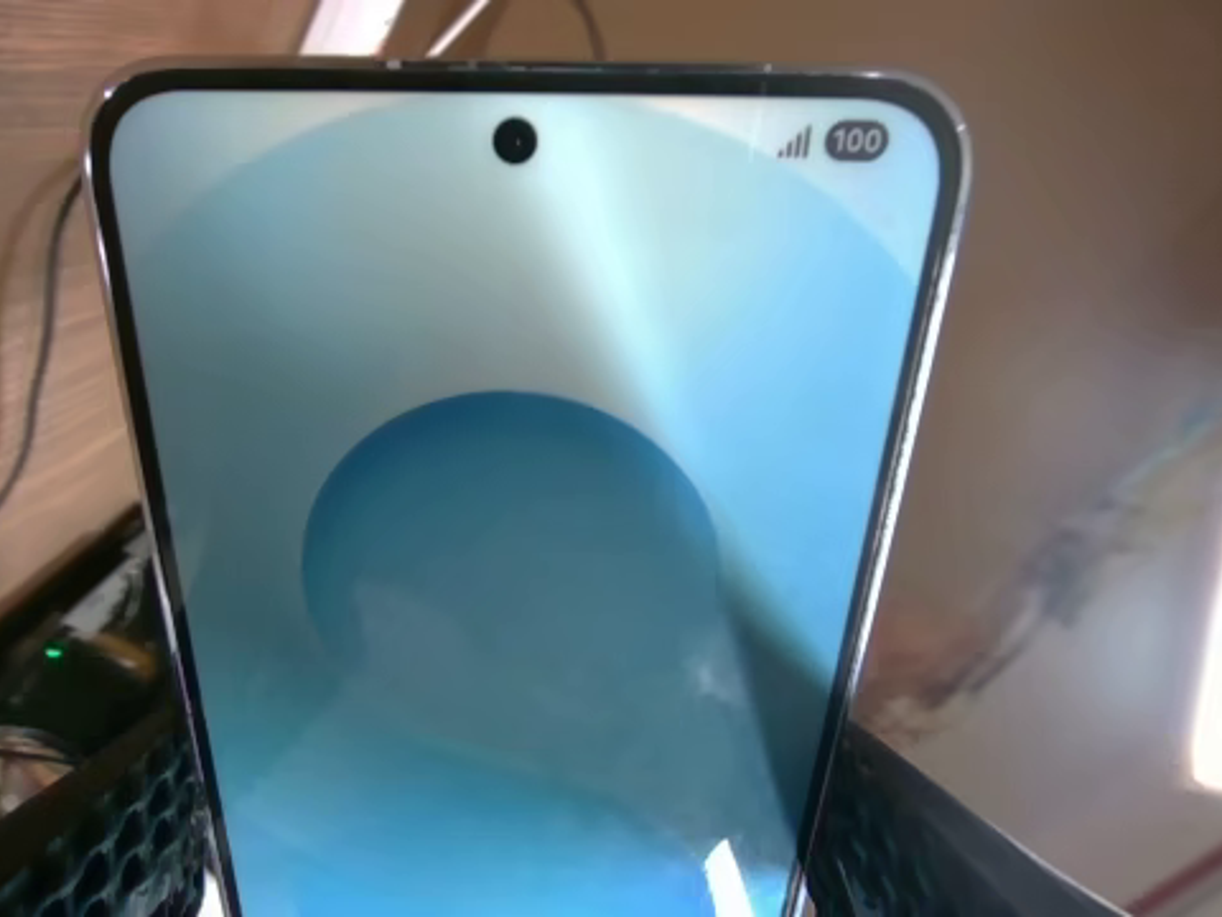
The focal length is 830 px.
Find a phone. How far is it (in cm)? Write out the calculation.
Position in the image: (525, 301)
Opposite edges: (143, 489), (897, 489)
Size in the image = 897 - 143 = 754 px
Actual size: about 7.2 cm
Depth = focal length * actual size / size in the image = 830 * 7.2 / 754 = 7.9 cm
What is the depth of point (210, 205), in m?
0.070
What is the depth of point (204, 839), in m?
0.092
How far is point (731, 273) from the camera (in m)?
0.071
